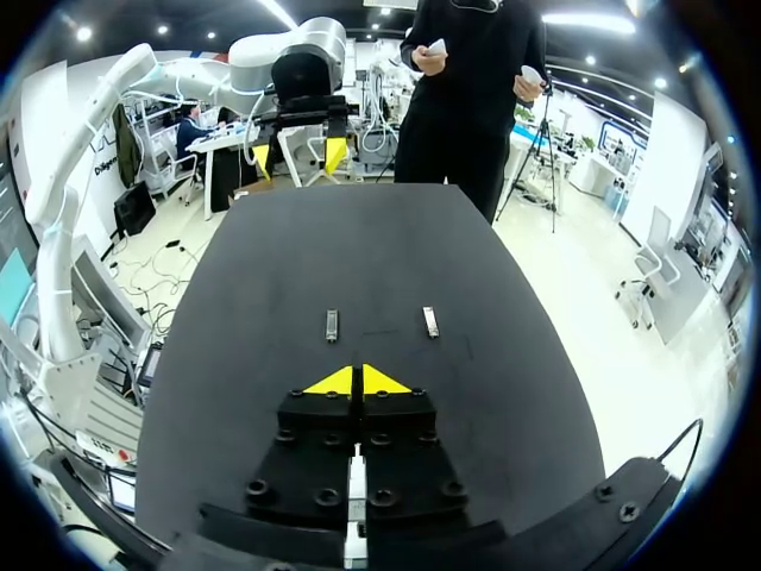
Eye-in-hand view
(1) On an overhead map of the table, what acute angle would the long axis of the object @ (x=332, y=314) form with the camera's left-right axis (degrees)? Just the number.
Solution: 84
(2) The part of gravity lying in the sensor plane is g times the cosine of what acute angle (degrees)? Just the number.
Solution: 47
